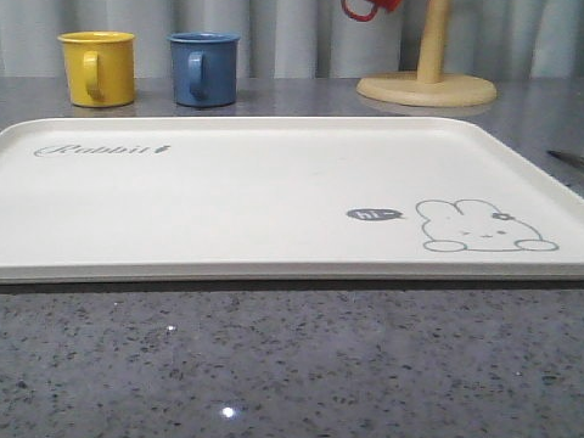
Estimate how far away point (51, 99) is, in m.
0.785
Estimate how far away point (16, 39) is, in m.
0.757
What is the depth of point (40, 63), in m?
0.769
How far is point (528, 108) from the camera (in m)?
0.794
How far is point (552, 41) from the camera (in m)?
0.757
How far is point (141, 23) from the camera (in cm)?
74.9
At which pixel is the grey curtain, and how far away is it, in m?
(523, 10), 0.811 m
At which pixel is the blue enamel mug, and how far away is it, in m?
(205, 63), 0.593 m
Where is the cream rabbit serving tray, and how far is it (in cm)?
(523, 217), 34.7 cm
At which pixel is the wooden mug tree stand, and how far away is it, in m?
(430, 85), 0.667 m
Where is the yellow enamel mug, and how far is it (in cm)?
(101, 65), 59.0 cm
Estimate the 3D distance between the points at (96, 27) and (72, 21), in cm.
3.3
